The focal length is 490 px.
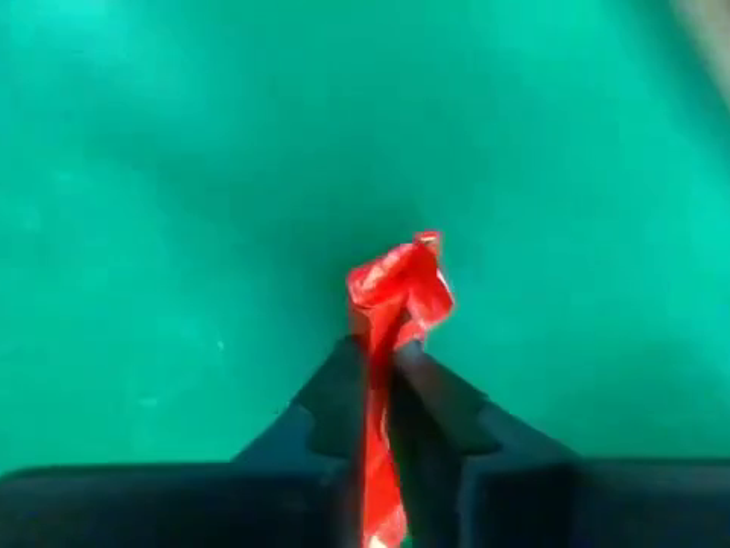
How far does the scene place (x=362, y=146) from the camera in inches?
4.49

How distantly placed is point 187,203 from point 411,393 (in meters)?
0.069

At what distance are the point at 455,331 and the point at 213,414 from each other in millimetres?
73

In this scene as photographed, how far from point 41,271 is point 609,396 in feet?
0.544

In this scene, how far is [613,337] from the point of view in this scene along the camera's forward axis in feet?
0.487

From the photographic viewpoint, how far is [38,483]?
3.2 cm

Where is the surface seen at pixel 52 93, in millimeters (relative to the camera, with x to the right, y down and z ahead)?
(-66, -38, 99)

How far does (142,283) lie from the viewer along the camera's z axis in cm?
11.9

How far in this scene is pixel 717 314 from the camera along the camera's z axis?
0.151 metres

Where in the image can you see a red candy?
[396,289]

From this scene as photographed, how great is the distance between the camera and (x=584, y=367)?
0.152 metres

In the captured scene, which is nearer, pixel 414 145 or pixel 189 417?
pixel 414 145

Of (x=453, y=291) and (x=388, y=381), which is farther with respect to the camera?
(x=453, y=291)

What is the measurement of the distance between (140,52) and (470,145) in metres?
0.076

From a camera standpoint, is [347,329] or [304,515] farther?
[347,329]

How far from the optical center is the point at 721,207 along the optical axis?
0.446ft

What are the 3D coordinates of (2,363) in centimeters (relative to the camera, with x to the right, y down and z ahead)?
(-9.5, 2.3, 12.2)

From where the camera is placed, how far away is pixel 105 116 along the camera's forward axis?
0.103 metres
